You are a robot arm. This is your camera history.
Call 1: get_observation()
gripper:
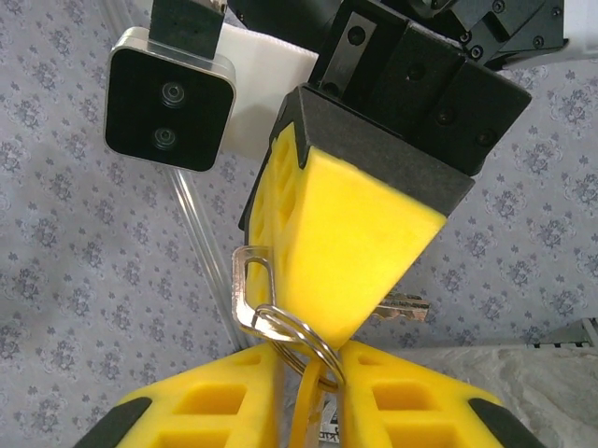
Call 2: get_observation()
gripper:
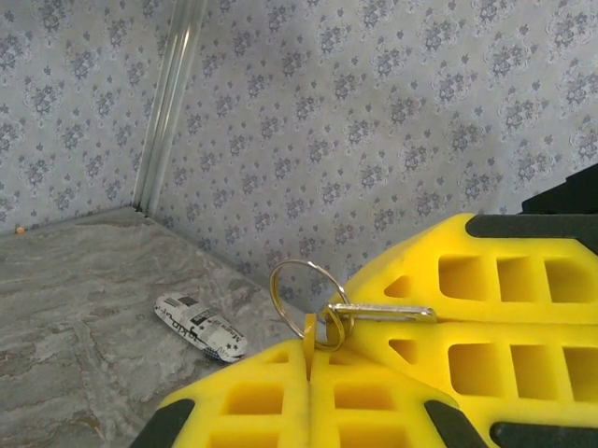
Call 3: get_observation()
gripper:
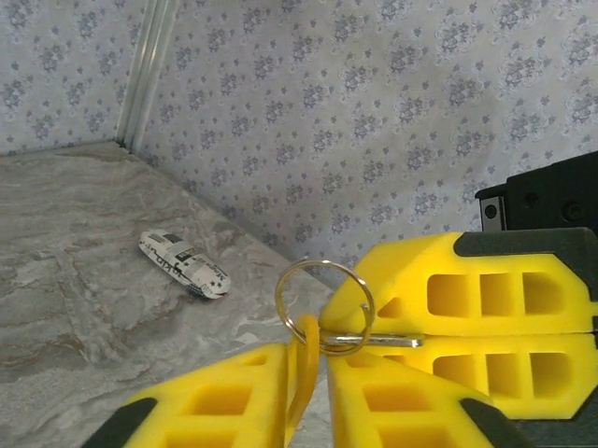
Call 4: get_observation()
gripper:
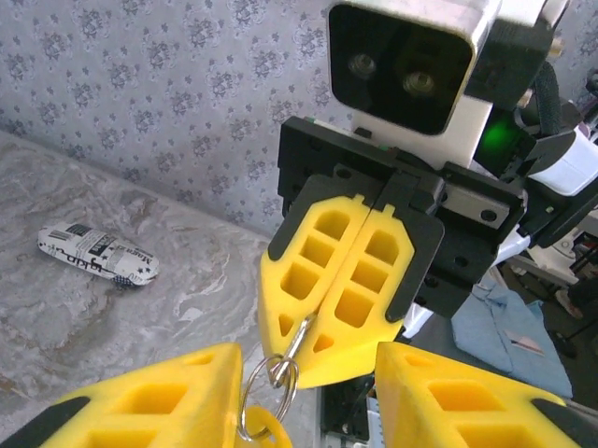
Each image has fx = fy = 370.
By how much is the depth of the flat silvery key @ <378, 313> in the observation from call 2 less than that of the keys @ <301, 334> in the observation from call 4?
3.4cm.
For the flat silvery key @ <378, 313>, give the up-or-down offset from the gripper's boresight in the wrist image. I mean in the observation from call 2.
2.2cm up.
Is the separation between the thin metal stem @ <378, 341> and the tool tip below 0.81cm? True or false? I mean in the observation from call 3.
False.
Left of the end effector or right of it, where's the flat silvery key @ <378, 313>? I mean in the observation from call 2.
Right.
